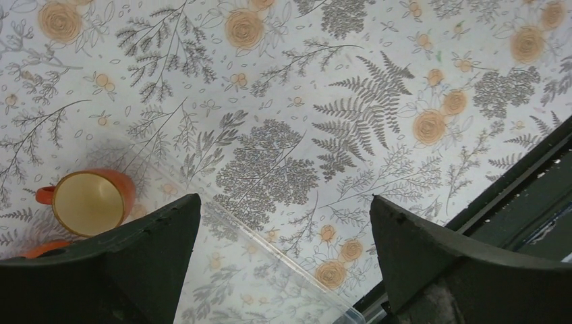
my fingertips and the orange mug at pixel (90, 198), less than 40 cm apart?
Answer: Yes.
